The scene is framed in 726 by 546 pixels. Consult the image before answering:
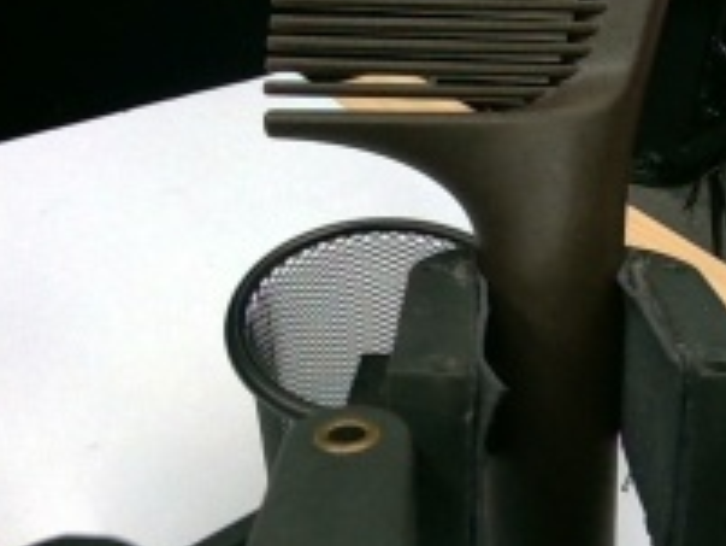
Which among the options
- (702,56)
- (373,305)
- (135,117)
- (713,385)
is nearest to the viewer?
(713,385)

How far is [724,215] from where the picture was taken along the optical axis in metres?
1.480

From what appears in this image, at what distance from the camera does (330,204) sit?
447 mm

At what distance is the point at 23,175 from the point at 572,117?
1.471 ft

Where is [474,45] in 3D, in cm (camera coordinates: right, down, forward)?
(1.2, -2.4, 8.1)

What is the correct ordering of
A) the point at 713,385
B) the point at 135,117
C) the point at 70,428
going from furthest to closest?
the point at 135,117 > the point at 70,428 > the point at 713,385

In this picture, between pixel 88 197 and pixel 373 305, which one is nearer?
pixel 373 305

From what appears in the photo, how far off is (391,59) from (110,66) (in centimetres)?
48.3

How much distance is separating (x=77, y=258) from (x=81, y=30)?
17.2 cm

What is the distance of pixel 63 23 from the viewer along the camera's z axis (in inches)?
19.66

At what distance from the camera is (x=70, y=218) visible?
1.442 ft

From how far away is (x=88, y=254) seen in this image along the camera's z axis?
1.363ft

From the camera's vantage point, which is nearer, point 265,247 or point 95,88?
point 265,247

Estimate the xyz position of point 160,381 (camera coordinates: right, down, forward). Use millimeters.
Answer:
(-83, 45, 346)

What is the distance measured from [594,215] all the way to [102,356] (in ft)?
1.025

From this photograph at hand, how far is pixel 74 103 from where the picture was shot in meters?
0.524

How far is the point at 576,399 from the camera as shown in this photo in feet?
0.275

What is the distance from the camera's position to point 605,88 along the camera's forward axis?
3.08 inches

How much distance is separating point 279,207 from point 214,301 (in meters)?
0.082

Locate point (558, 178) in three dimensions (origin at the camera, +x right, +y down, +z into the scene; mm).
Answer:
(20, -10, 80)

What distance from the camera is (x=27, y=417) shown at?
0.333 m

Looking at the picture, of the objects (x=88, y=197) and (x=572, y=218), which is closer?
(x=572, y=218)

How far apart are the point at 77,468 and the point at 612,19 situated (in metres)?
0.286
